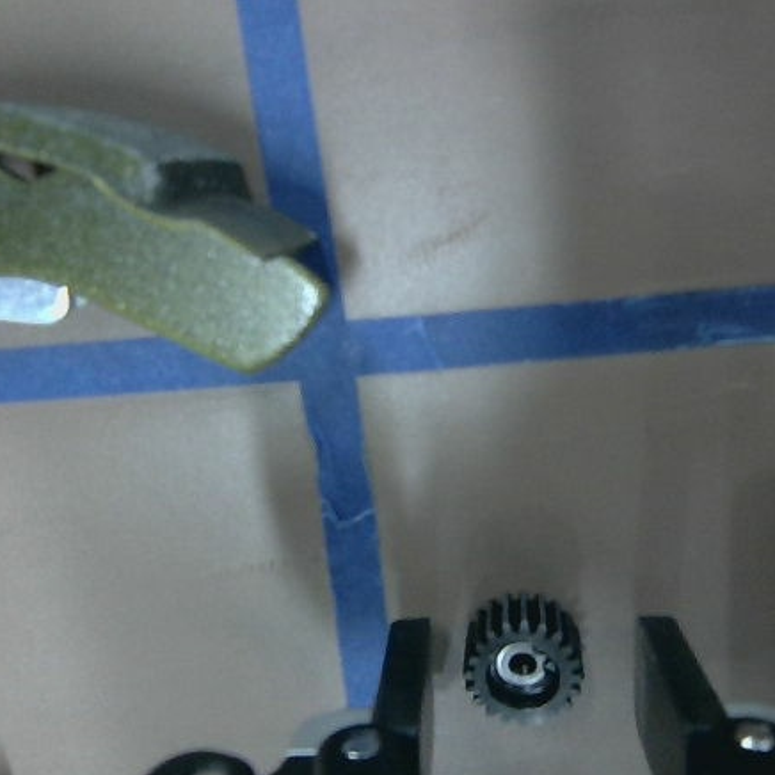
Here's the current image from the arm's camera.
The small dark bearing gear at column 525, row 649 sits 0.4in from the gripper's fingertips.
